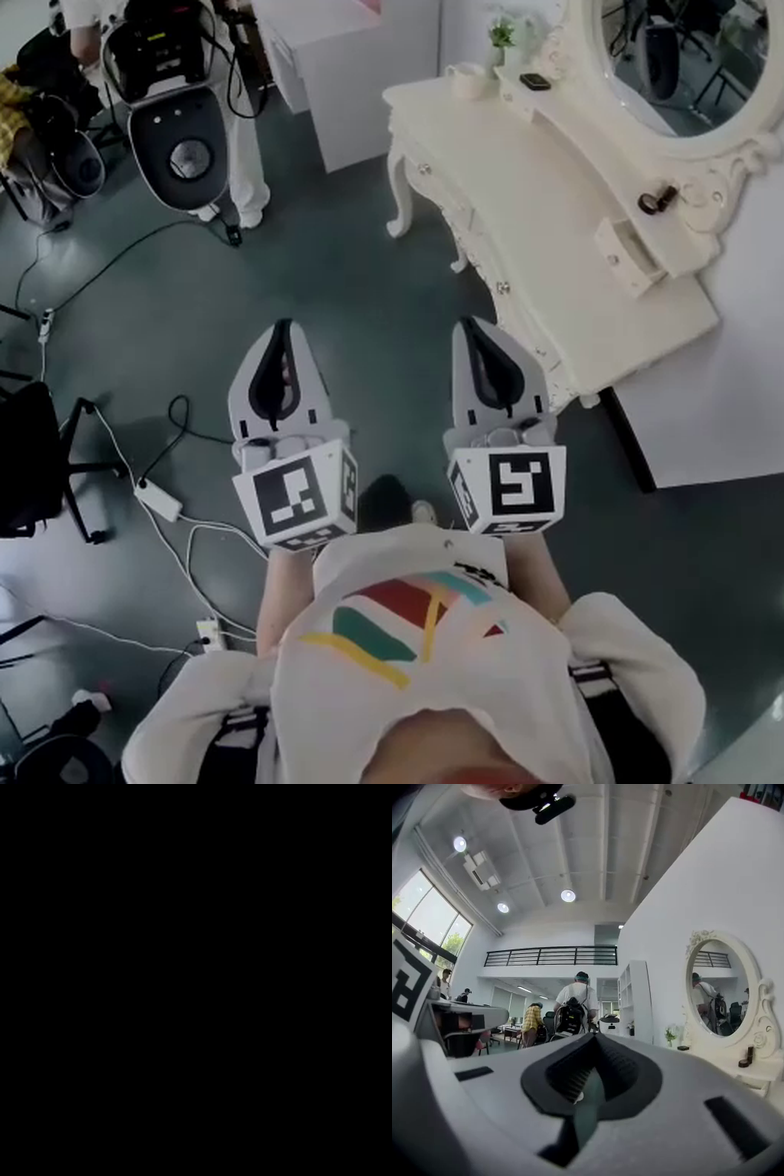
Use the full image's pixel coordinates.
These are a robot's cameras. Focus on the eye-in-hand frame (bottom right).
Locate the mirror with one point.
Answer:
(721, 995)

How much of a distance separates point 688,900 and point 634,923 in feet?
5.15

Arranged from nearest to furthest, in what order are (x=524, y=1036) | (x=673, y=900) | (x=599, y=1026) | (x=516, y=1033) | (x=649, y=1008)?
1. (x=673, y=900)
2. (x=649, y=1008)
3. (x=524, y=1036)
4. (x=599, y=1026)
5. (x=516, y=1033)

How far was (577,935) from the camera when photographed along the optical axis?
4.86 m

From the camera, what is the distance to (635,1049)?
73 mm

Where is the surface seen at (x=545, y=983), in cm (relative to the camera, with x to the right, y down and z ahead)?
(-187.4, 15.6, 493.6)

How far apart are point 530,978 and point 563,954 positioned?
1.59m

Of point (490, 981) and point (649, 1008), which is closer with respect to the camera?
point (649, 1008)

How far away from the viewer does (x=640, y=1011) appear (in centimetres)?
135.8

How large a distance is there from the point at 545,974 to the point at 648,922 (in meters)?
3.83

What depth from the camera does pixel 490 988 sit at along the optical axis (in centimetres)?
520.7

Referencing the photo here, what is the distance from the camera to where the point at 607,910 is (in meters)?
4.95

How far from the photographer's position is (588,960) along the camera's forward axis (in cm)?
441.0

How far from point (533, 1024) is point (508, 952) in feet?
13.70

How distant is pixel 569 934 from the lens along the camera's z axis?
4.89 m

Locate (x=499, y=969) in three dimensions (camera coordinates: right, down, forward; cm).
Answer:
(-393.4, -43.2, 444.6)

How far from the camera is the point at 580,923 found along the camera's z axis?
505.9 centimetres

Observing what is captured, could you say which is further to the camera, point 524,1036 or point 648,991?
point 524,1036
